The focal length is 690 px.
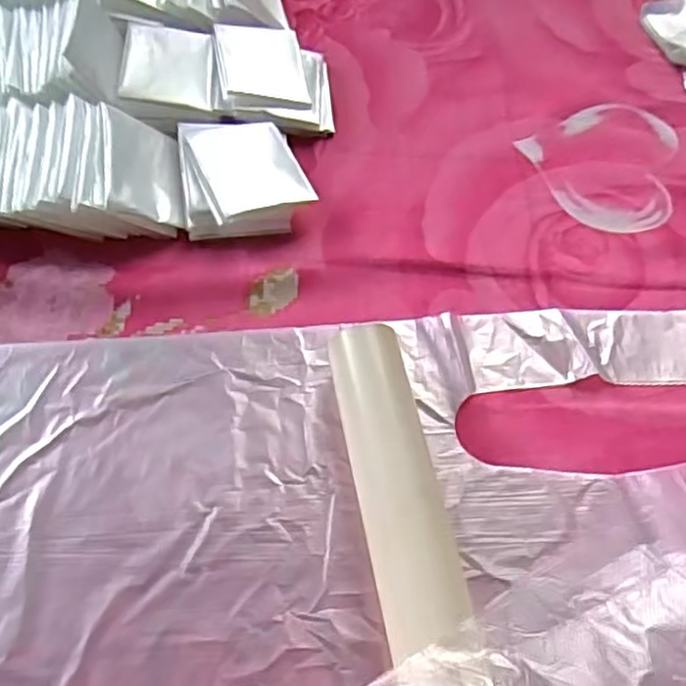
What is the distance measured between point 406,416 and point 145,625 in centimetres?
15.6

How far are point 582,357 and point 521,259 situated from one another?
0.260ft

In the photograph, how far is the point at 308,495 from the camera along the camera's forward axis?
349 mm

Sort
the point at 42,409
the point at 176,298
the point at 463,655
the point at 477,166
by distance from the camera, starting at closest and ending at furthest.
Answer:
the point at 463,655, the point at 42,409, the point at 176,298, the point at 477,166

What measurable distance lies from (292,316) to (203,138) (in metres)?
0.14

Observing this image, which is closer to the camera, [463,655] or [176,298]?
[463,655]

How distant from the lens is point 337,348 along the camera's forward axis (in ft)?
1.20

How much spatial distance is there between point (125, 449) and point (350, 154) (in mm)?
255

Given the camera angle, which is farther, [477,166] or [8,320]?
[477,166]

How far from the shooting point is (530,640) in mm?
278

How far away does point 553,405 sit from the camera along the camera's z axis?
0.38 meters

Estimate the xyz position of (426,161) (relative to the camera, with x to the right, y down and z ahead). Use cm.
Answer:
(5.9, -12.7, 48.1)

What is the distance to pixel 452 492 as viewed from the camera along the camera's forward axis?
35.0 cm

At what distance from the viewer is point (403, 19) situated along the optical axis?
568 mm

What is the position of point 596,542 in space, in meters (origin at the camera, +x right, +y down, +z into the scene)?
(0.120, 0.095, 0.325)

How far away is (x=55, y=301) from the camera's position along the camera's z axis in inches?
15.88

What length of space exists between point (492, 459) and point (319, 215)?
0.635ft

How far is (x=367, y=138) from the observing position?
19.34 inches

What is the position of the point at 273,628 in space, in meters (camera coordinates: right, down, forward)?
(-0.032, 0.131, 0.315)

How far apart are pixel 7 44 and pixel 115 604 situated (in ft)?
1.21

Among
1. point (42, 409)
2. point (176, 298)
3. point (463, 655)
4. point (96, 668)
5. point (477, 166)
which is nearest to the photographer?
point (463, 655)

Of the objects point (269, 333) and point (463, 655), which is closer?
point (463, 655)

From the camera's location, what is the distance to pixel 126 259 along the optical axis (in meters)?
0.43
